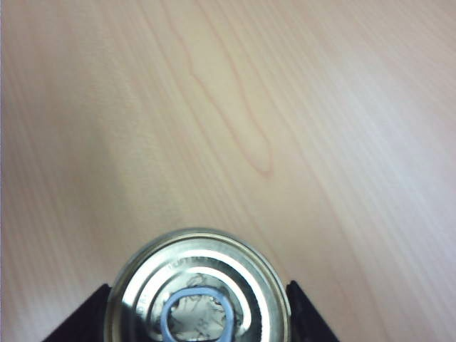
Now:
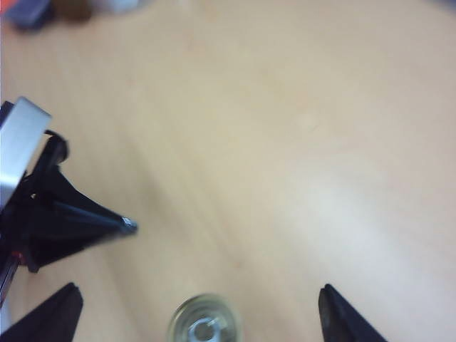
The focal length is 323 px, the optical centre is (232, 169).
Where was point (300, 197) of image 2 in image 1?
[383, 56]
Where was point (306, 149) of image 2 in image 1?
out of view
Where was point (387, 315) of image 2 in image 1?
out of view
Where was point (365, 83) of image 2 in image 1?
out of view
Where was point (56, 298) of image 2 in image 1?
on the gripper
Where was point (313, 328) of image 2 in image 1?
[387, 296]
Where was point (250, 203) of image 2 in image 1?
[286, 63]
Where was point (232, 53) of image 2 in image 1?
out of view
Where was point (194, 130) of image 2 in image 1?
out of view
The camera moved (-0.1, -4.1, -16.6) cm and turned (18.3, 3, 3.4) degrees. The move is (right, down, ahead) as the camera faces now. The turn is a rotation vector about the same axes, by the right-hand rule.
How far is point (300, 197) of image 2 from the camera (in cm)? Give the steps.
In image 1: (383, 56)
Lens distortion: small
Without the rotation = (383, 56) rotated by (-18.3, -3, -3.4) degrees = (351, 157)
Shift in x = 351 - 300 = 51 px
Pixels from centre = 351 - 232 = 119 px
Depth = (focal length × move right - pixels from centre × move ahead) / shift = (323 × (-0.1) - 119 × (-16.6)) / 51 = (-32.3 - (-1975.4)) / 51 = 1943.1 / 51 = 38.1 cm
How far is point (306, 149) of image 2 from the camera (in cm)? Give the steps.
In image 1: out of view, so can't triangulate
Depth by eye ≈ 42.8 cm
